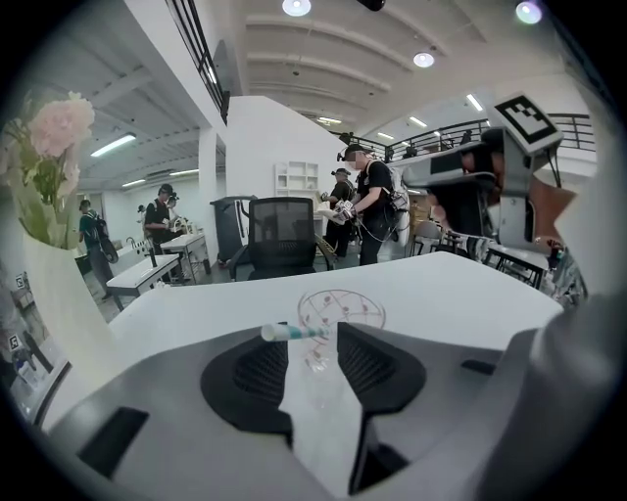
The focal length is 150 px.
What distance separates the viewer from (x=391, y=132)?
263.04 inches

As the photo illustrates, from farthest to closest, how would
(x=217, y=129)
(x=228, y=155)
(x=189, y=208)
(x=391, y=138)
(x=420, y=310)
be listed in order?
1. (x=391, y=138)
2. (x=189, y=208)
3. (x=228, y=155)
4. (x=217, y=129)
5. (x=420, y=310)

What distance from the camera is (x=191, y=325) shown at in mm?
228

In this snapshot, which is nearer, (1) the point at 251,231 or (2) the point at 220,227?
(1) the point at 251,231

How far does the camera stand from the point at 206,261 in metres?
1.920

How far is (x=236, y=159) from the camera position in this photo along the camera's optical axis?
2888mm

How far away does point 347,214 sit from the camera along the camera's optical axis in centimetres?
135.0

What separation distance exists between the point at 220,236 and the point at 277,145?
249.5 cm

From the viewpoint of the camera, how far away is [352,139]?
17.583 ft

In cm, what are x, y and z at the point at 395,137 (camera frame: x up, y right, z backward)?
(691.8, 503.8, -713.3)

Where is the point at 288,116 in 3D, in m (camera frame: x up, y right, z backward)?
(3.228, -0.597, -2.858)

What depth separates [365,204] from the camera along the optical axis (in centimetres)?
131.4

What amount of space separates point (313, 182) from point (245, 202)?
6.376 feet

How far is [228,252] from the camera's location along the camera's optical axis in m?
2.219

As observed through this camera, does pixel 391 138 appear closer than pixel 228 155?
No

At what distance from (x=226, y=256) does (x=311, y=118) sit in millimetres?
8544

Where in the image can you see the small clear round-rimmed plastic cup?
[342,310]

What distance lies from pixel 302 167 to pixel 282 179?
56.2 cm
